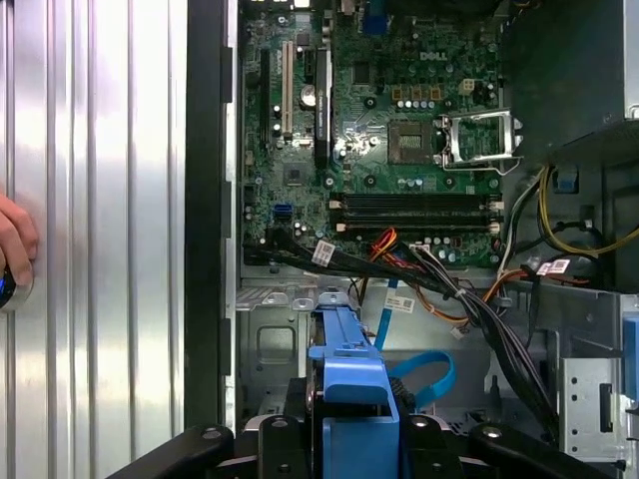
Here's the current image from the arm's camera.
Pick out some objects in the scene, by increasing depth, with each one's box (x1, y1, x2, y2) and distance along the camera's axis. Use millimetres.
1. black cable bundle: [255, 230, 559, 443]; 274 mm
2. metal CPU socket bracket: [433, 108, 523, 176]; 361 mm
3. green motherboard: [242, 11, 501, 267]; 377 mm

